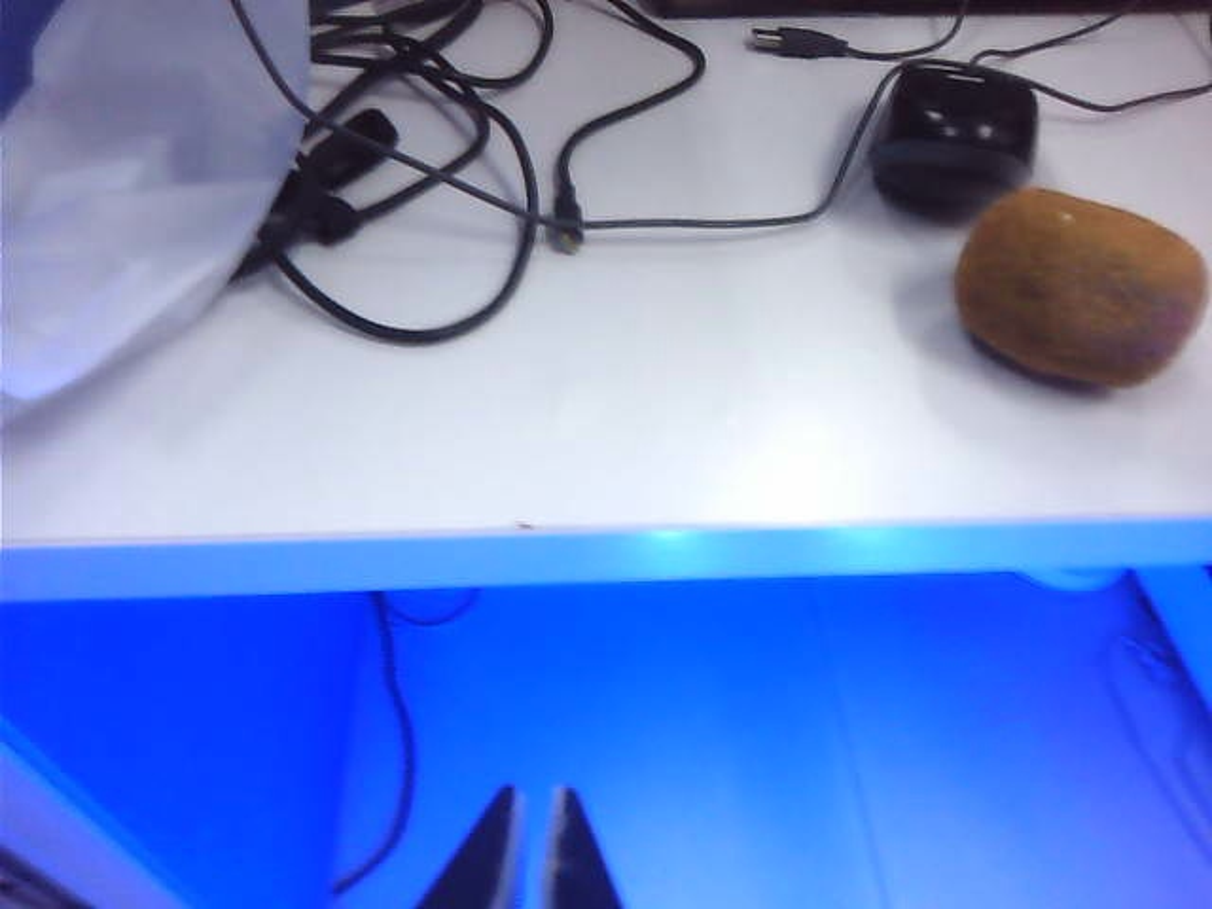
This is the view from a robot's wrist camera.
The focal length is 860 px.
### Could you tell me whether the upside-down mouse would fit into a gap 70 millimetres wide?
Yes

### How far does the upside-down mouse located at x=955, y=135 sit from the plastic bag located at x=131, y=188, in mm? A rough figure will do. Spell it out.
Two hundred sixty-one millimetres

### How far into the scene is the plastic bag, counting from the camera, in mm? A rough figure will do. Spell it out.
Two hundred sixty-two millimetres

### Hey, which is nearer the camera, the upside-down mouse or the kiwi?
The kiwi

